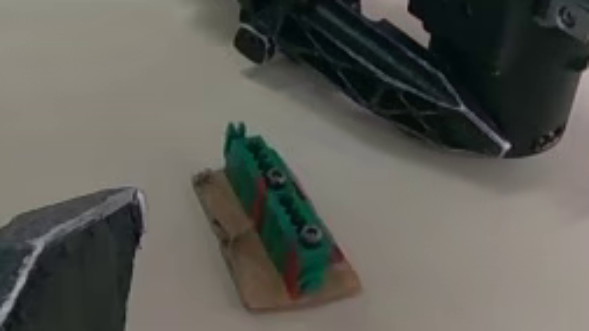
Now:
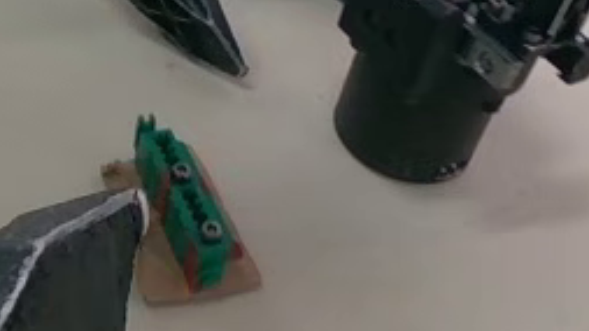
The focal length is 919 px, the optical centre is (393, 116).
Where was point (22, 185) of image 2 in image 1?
hidden
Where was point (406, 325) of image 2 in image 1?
[506, 323]
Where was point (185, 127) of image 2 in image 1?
[267, 132]
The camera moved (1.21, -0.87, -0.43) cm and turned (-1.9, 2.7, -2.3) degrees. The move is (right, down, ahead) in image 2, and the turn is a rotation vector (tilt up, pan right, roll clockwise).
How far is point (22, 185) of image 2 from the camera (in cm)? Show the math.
In image 1: hidden, so can't triangulate
Depth ~ 23.4 cm
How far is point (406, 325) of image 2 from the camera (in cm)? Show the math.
In image 1: (506, 323)
Lens distortion: small
With the camera's turn undone = (506, 323) rotated by (1.9, -2.7, 2.3) degrees = (454, 294)
Shift in x = 454 - 406 = 48 px
Pixels from centre = 454 - 393 = 61 px
Depth = (focal length * move right - pixels from centre * move ahead) / shift = (919 * 1.21 - 61 * (-0.43)) / 48 = (1111.99 - (-26.23)) / 48 = 1138.22 / 48 = 23.7 cm
